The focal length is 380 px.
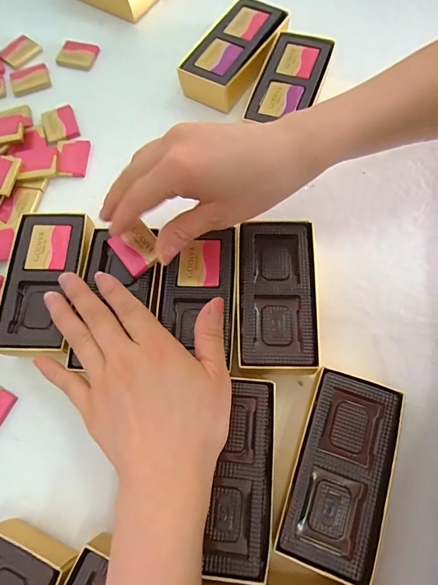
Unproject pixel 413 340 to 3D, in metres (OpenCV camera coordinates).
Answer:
(0.149, 0.037, 0.287)

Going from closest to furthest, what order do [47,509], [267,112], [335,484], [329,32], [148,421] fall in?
[148,421] < [335,484] < [47,509] < [267,112] < [329,32]

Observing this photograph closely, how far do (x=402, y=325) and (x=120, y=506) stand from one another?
233 mm

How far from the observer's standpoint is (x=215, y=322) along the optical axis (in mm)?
255

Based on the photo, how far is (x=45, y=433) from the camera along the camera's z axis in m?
0.281

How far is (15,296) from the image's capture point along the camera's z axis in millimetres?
287

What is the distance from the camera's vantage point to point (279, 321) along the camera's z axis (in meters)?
0.276

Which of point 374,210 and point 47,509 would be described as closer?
point 47,509

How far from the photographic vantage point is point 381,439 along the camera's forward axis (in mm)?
242

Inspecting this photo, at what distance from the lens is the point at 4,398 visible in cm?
28.8

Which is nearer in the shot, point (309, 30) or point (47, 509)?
point (47, 509)

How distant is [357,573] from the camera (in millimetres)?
214

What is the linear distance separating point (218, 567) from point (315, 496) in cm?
7.0

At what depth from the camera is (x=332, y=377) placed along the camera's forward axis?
0.253m

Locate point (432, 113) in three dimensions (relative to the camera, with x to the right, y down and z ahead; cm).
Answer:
(14.2, -11.9, 25.0)

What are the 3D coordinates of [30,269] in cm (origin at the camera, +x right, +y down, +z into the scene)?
(-14.7, -1.8, 29.4)

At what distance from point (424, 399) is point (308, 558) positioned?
0.437 ft

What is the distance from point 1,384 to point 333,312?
26.7 cm

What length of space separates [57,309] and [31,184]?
0.506 feet

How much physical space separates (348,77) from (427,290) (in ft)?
1.083

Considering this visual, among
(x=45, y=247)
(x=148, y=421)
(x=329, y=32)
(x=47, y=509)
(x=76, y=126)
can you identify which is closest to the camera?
(x=148, y=421)

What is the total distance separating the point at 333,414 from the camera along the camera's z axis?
0.251m

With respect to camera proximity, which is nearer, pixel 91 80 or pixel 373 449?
pixel 373 449
